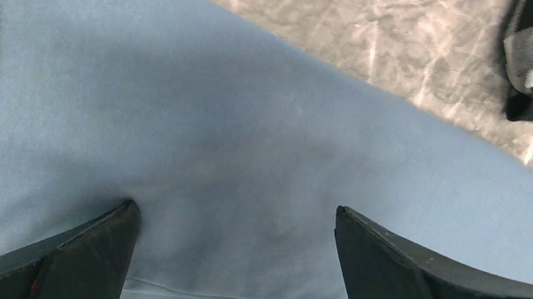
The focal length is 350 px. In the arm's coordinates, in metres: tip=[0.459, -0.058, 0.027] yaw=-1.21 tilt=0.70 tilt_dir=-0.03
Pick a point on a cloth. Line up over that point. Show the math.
Cloth: pixel (119, 88)
Going straight down, the gripper lands at: (226, 200)
Error right in the picture: about -0.044 m
Error up in the picture: about 0.052 m
Picture right, in the arm's axes = (cos(yaw), sin(yaw)) = (cos(-1.21), sin(-1.21)) = (0.353, -0.936)
Picture up, in the arm's axes = (-sin(yaw), cos(yaw)) = (0.936, 0.353)
Move = error right * picture right + error up * picture up = -0.044 * (0.353, -0.936) + 0.052 * (0.936, 0.353) = (0.033, 0.060) m
New position = tip + move = (0.459, -0.058) + (0.033, 0.060) = (0.492, 0.002) m
Distance to move = sqrt(0.033^2 + 0.060^2) = 0.068 m
Lined up to begin with (within 0.02 m)? 0.068 >= 0.02, so no
